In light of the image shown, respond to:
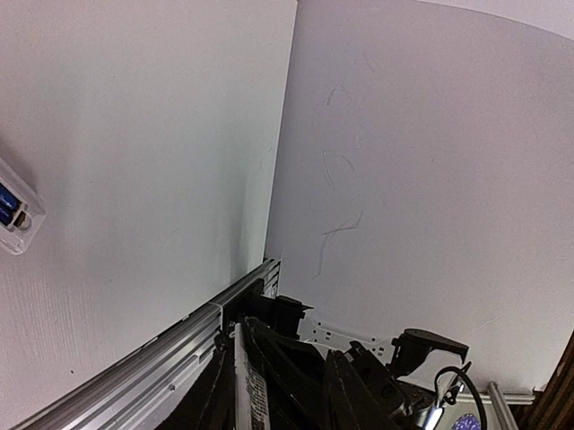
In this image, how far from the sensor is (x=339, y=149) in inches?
28.54

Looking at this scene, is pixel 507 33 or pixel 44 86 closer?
pixel 44 86

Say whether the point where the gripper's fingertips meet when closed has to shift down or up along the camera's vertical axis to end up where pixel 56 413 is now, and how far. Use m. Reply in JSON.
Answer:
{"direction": "down", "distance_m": 0.156}

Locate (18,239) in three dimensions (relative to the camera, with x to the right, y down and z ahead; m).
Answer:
(-0.191, 0.021, 0.167)

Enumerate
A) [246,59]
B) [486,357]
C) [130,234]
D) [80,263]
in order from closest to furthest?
[80,263] → [130,234] → [246,59] → [486,357]

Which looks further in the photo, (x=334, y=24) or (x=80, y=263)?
(x=334, y=24)

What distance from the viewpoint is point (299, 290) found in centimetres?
80.4

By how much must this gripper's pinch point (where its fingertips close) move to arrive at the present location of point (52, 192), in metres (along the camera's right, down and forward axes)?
(-0.191, -0.068, 0.116)

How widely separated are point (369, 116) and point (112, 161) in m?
0.598

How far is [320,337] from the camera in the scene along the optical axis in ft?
1.757

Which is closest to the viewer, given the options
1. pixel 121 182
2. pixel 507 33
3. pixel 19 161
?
pixel 19 161

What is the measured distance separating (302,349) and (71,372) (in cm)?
26.2

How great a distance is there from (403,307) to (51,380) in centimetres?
75.1

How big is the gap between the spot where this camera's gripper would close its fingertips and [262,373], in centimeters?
1.1

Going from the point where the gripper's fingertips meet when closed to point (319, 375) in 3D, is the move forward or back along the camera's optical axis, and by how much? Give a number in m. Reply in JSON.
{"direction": "forward", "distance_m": 0.050}

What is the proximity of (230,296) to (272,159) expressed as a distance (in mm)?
329

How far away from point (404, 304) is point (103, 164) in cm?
73.1

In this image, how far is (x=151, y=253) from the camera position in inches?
13.95

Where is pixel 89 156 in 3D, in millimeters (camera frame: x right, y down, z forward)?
(-175, -50, 242)

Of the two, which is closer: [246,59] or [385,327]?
[246,59]

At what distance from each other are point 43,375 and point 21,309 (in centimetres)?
7.7

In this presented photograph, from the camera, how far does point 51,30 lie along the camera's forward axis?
16.7cm

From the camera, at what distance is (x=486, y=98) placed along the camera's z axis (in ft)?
1.943

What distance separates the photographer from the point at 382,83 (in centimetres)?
67.3

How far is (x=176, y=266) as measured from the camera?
41.1cm

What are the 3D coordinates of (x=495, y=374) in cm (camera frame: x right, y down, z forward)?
(63.2, 47.7, 64.4)

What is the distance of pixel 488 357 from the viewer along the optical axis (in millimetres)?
650
